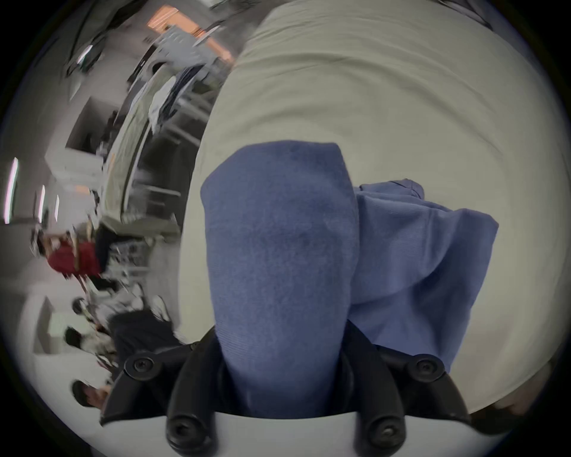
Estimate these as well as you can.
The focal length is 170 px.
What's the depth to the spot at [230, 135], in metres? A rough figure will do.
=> approximately 0.23 m
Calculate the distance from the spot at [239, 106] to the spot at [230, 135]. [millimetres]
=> approximately 67 mm
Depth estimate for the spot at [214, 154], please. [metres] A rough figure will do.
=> approximately 0.24 m
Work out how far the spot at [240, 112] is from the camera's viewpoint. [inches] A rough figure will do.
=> approximately 9 in
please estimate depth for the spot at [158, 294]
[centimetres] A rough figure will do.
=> approximately 116 cm
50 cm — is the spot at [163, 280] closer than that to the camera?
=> no
